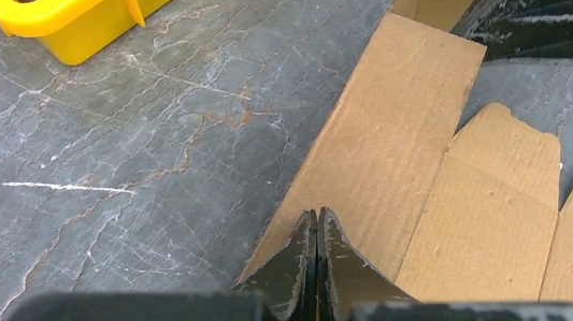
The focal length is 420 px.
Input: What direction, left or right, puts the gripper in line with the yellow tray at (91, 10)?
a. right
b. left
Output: b
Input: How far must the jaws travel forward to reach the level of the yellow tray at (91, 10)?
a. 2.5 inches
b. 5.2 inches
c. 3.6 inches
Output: b
